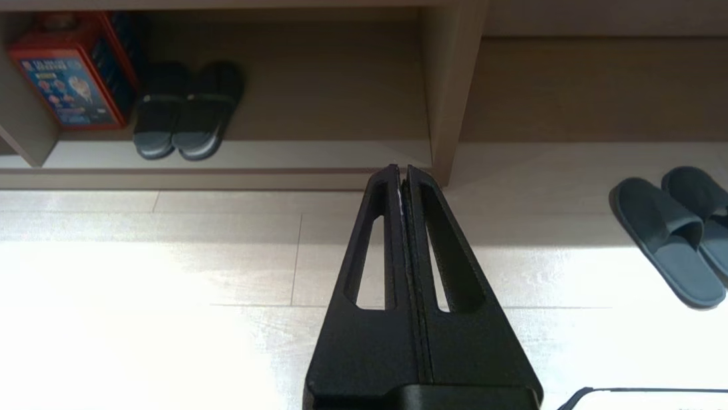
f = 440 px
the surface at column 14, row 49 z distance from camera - 0.769 m.
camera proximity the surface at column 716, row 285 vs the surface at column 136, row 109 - The surface at column 716, row 285.
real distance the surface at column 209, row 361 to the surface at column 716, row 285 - 0.885 m.
